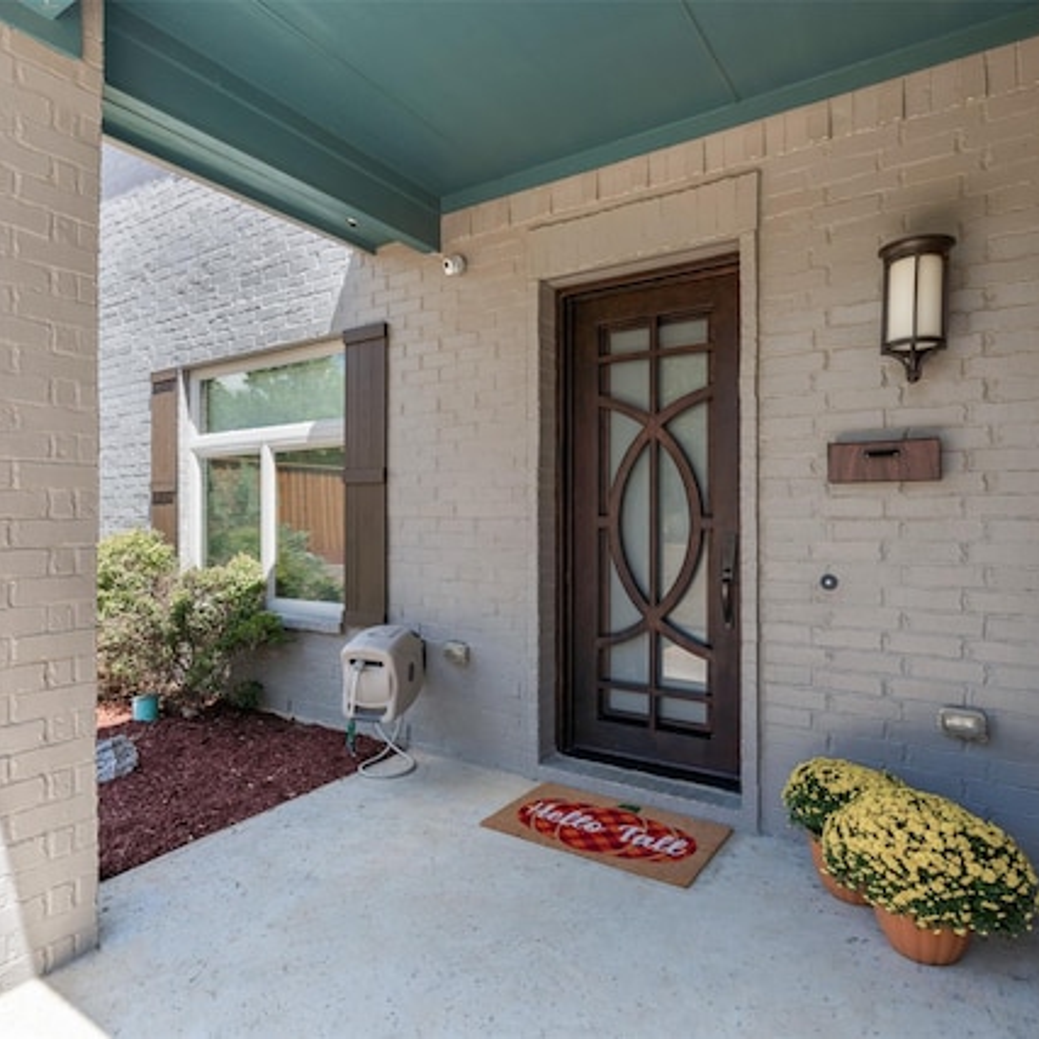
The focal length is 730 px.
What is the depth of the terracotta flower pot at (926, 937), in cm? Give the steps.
Opposite edges: (872, 912), (971, 942)
Actual size ≈ 30.6 cm
Apparent size = sqrt((971 - 872)^2 + (942 - 912)^2) = 103 px
Depth = focal length * actual size / apparent size = 730 * 30.6 / 103 = 216.9 cm
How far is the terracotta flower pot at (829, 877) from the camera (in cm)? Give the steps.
Opposite edges: (811, 836), (864, 906)
Actual size ≈ 31.0 cm
Apparent size = sqrt((864 - 811)^2 + (906 - 836)^2) = 88 px
Depth = focal length * actual size / apparent size = 730 * 31.0 / 88 = 257.2 cm
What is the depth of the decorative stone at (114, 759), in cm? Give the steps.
Opposite edges: (117, 735), (117, 779)
Actual size ≈ 23.9 cm
Apparent size = 779 - 735 = 44 px
Depth = focal length * actual size / apparent size = 730 * 23.9 / 44 = 396.5 cm
